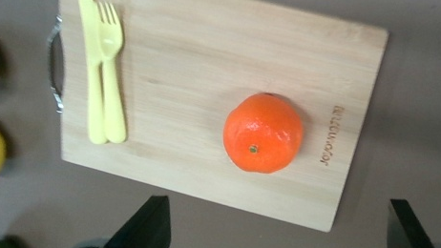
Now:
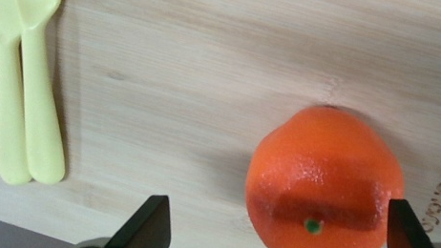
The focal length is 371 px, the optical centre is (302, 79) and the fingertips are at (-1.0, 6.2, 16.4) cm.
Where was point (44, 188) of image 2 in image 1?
[114, 146]
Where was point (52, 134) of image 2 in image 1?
[119, 115]
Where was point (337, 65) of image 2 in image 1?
[269, 72]
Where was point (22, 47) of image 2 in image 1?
[102, 68]
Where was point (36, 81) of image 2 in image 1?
[110, 86]
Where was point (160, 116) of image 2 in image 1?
[178, 102]
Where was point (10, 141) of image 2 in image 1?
[95, 120]
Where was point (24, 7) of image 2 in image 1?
[104, 47]
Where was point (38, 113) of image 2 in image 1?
[111, 103]
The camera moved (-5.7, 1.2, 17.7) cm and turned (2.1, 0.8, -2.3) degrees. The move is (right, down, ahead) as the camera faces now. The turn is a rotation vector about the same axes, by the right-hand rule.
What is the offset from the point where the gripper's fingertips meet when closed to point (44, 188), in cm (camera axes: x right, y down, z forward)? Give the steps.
In image 1: (114, 146)
Lens distortion: small
Corrected for the turn = (114, 146) rotated by (-2.1, -0.8, 2.3) degrees = (103, 153)
Disparity in x = 103 - 44 = 59 px
Pixels from centre = 103 - 302 = -199 px
Depth = (focal length * move right - pixels from centre * move ahead) / disparity = (371 * (-5.7) - (-199) * 17.7) / 59 = (-2114.7 - (-3522.3)) / 59 = 1407.6 / 59 = 23.9 cm
Right of the camera ≈ -16.9 cm
Down from the camera ≈ 7.1 cm
From the fingertips = (right, down, depth) - fingertips = (-16.9, 7.1, 23.9) - (-1.0, 6.2, 16.4) = (-15.9, 0.9, 7.5) cm
Between the fingers? no
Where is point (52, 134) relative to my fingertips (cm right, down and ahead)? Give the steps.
In image 1: (119, 115)
Lens distortion: small
Corrected for the turn = (119, 115) rotated by (-2.1, -0.8, 2.3) degrees = (110, 122)
Disparity in x = 110 - 52 = 58 px
Pixels from centre = 110 - 302 = -192 px
Depth = (focal length * move right - pixels from centre * move ahead) / disparity = (371 * (-5.7) - (-192) * 17.7) / 58 = (-2114.7 - (-3398.4)) / 58 = 1283.7 / 58 = 22.1 cm
Right of the camera = (x - centre x) * depth / focal length = (52 - 302) * 22.1 / 371 = -14.9 cm
Down from the camera = (y - centre y) * depth / focal length = (134 - 79) * 22.1 / 371 = 3.3 cm
From the fingertips = (right, down, depth) - fingertips = (-14.9, 3.3, 22.1) - (-1.0, 6.2, 16.4) = (-13.9, -2.9, 5.7) cm
Between the fingers? no
